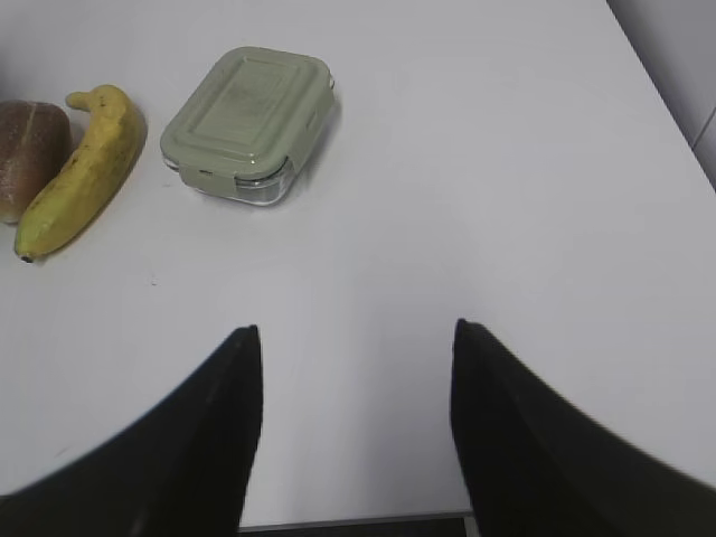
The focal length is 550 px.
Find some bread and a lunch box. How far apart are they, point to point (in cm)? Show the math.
Bread: pixel (25, 151), depth ≈ 42.3 cm
Lunch box: pixel (248, 124), depth ≈ 41.3 cm
Difference in the image plane ≈ 17.3 cm
Depth difference = 42.3 - 41.3 = 1.0 cm
Distance = √(difference in the image plane² + depth difference²) = √(17.3² + 1.0²) = 17.3 cm
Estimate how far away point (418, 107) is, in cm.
50.3
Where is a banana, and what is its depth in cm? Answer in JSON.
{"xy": [82, 168], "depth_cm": 42.8}
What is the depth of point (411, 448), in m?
0.330
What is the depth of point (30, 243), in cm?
40.2
